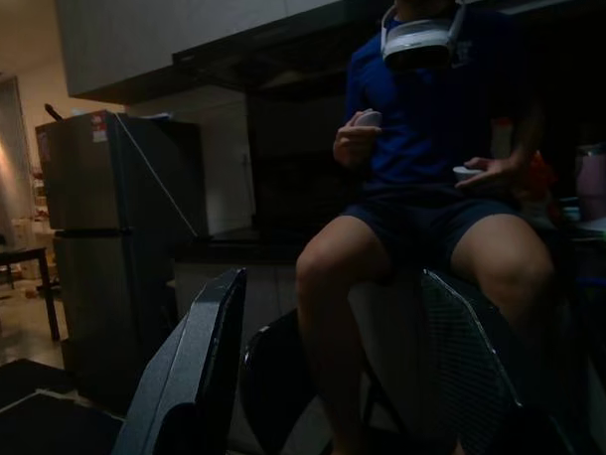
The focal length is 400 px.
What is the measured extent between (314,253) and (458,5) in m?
0.63

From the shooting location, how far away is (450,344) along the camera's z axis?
0.304 ft

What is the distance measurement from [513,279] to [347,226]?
1.151 ft

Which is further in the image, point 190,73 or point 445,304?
point 190,73

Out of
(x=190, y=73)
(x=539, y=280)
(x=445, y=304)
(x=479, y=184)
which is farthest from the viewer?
(x=190, y=73)

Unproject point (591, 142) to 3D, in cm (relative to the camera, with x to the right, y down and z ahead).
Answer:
(79.6, -23.4, 111.3)

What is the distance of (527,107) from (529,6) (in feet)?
1.01

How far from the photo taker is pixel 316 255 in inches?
31.51

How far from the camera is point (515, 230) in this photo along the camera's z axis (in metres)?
0.69

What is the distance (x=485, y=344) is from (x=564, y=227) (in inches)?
40.38

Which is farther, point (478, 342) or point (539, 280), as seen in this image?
point (539, 280)

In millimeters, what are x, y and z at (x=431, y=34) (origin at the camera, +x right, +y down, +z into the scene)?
(270, -406, 840)

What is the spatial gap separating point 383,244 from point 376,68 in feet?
1.44

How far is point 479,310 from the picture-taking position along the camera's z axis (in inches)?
3.38

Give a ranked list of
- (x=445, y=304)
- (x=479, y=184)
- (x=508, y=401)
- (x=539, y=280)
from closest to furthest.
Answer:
1. (x=508, y=401)
2. (x=445, y=304)
3. (x=539, y=280)
4. (x=479, y=184)

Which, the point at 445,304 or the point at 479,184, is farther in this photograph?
the point at 479,184

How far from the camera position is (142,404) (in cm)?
6.8

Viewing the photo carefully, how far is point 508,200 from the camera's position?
2.999 ft

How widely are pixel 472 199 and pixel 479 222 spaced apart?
4.52 inches

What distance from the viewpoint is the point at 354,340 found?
836mm

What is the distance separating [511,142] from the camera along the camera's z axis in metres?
0.96

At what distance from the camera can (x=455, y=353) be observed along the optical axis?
9.0 centimetres

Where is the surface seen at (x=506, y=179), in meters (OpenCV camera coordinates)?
(0.437, -0.104, 0.869)
